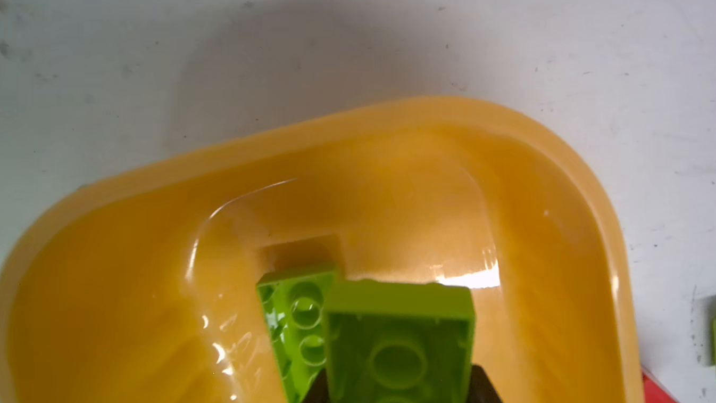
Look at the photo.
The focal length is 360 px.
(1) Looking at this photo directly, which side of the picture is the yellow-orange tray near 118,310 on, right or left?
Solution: Left.
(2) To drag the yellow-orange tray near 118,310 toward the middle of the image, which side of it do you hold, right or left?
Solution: Right.
